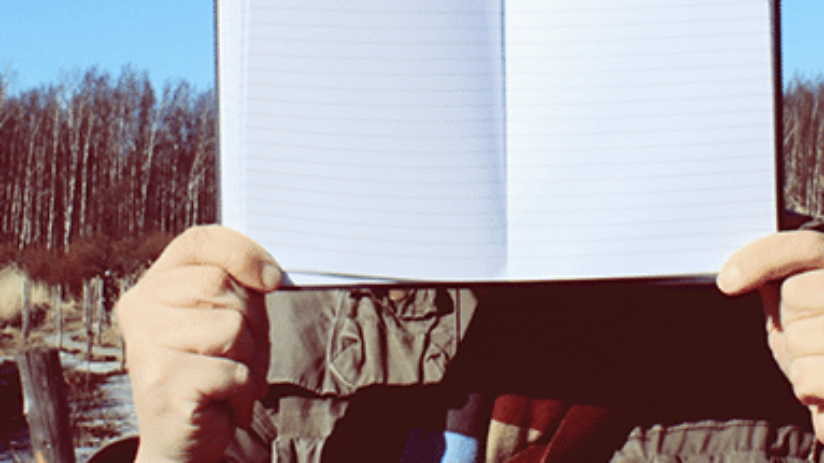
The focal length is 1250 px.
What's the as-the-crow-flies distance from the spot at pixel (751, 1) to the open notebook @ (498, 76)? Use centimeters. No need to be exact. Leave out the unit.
13
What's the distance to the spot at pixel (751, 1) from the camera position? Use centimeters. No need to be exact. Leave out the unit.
63
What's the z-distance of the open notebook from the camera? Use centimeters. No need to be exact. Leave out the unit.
63
